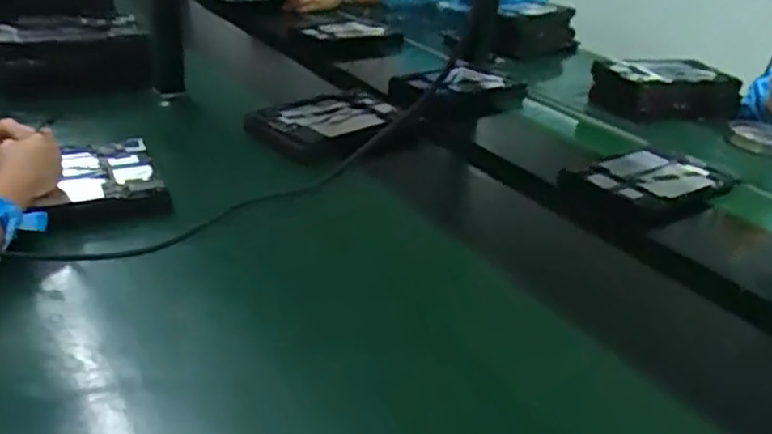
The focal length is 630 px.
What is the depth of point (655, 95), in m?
1.207
